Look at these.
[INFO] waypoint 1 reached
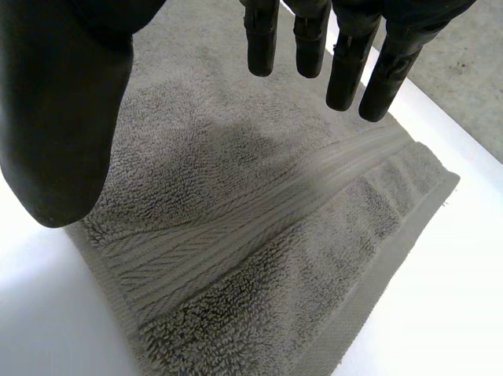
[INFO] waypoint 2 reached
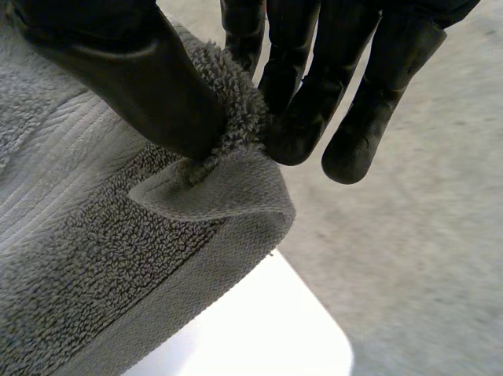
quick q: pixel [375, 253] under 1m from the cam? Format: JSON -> {"answer": true}
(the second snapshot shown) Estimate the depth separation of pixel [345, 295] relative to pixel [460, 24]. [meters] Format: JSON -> {"answer_m": 0.168}
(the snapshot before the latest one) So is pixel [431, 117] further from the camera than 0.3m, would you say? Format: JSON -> {"answer": true}
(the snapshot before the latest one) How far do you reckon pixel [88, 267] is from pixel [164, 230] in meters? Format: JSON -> {"answer_m": 0.035}
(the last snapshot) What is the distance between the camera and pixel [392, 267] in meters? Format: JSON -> {"answer_m": 0.626}
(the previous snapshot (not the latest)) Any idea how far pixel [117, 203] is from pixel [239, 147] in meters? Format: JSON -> {"answer_m": 0.094}
